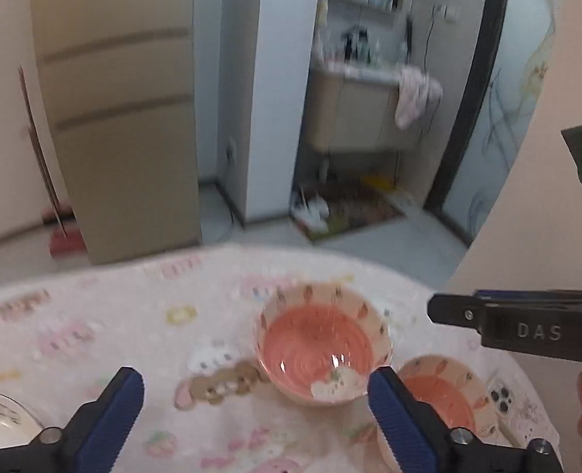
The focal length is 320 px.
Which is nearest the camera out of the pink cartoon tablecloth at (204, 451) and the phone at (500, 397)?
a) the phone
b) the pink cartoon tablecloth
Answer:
b
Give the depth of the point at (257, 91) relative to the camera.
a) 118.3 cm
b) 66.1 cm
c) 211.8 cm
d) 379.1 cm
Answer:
a
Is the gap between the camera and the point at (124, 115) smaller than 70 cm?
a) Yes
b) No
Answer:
b
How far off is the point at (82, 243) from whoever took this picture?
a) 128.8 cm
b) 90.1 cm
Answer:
a
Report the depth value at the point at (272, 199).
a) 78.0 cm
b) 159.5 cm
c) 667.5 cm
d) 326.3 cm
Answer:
b
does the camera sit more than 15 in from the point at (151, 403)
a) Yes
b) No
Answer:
b
